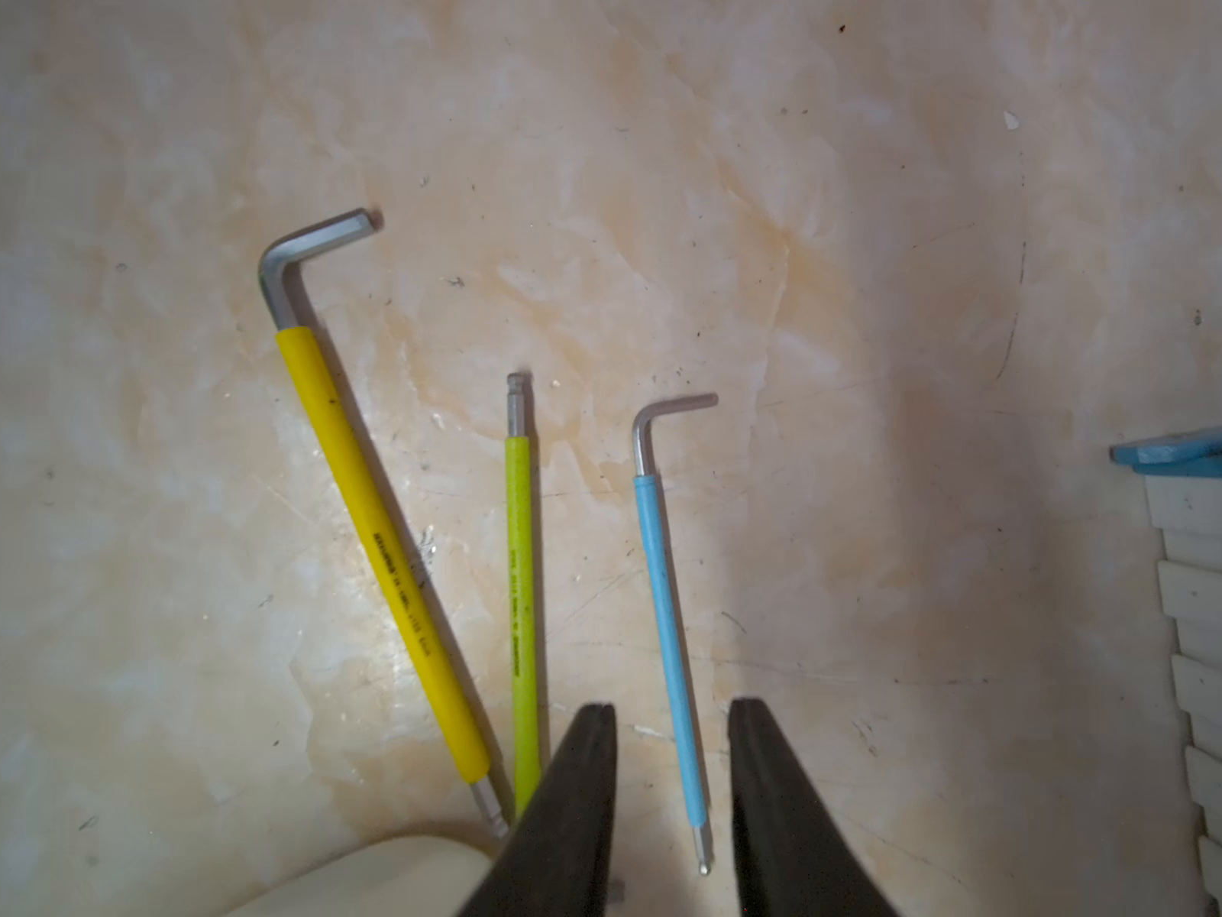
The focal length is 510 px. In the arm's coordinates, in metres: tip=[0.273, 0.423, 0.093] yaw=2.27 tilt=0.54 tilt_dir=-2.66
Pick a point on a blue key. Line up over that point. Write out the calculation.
Blue key: pixel (663, 594)
Spot straight below the gripper: (638, 630)
Error right in the picture ≈ 0.007 m
Error up in the picture ≈ 0.012 m
Picture right, in the arm's axes = (cos(yaw), sin(yaw)) = (cos(2.27), sin(2.27)) = (-0.644, 0.765)
Picture up, in the arm's axes = (-sin(yaw), cos(yaw)) = (-0.765, -0.644)
Move = error right × picture right + error up × picture up = 0.007 × (-0.644, 0.765) + 0.012 × (-0.765, -0.644) = (-0.014, -0.002) m
Goal = tip + move = (0.273, 0.423) + (-0.014, -0.002) = (0.259, 0.421) m
Distance to move = √((-0.014)² + (-0.002)²) = 0.014 m
Already lined up (within 0.02 m)? 0.014 < 0.02, so yes
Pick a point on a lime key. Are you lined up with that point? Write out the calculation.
Lime key: pixel (523, 594)
Spot straight below the gripper: (638, 630)
Error right in the picture ≈ -0.037 m
Error up in the picture ≈ 0.012 m
Picture right, in the arm's axes = (cos(yaw), sin(yaw)) = (cos(2.27), sin(2.27)) = (-0.644, 0.765)
Picture up, in the arm's axes = (-sin(yaw), cos(yaw)) = (-0.765, -0.644)
Move = error right × picture right + error up × picture up = -0.037 × (-0.644, 0.765) + 0.012 × (-0.765, -0.644) = (0.015, -0.036) m
Goal = tip + move = (0.273, 0.423) + (0.015, -0.036) = (0.288, 0.387) m
Distance to move = √(0.015² + (-0.036)²) = 0.039 m
Lined up (within 0.02 m)? 0.039 ≥ 0.02, so no
